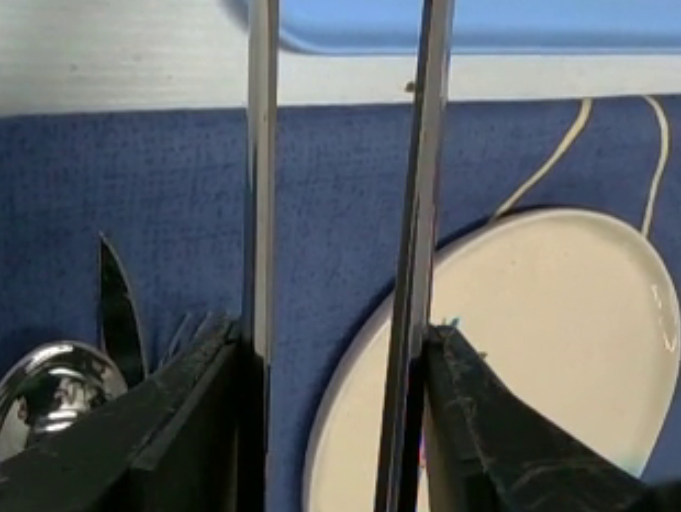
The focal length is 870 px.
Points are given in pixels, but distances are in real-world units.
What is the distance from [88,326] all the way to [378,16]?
0.135 m

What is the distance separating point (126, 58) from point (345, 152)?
0.261 feet

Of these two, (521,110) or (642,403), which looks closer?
(521,110)

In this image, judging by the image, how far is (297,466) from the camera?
1.092 ft

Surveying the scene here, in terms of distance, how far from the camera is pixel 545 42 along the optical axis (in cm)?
32.0

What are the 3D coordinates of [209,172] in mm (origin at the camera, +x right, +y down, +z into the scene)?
(-40, -26, 268)

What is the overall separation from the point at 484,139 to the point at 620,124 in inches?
2.75

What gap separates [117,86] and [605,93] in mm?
199

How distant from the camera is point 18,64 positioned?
0.233 m

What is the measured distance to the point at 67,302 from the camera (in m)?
0.261

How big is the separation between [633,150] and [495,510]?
31.5 centimetres

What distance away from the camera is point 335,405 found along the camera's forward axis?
1.055 feet

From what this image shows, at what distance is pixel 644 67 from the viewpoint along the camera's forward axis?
353mm

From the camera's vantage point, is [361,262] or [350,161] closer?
[350,161]

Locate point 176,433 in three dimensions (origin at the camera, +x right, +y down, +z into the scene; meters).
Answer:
(-0.018, 0.020, 0.098)

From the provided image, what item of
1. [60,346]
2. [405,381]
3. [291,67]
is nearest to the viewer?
[405,381]

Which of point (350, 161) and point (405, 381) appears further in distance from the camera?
point (350, 161)

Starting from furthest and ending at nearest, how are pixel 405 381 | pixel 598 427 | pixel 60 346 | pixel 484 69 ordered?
pixel 598 427, pixel 484 69, pixel 60 346, pixel 405 381

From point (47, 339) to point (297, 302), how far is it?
8.5 cm

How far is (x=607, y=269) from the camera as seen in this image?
14.94 inches

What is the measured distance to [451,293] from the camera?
0.335 m

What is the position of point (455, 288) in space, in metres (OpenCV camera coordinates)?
(0.045, 0.013, 0.336)

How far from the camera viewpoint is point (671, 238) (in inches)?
15.82
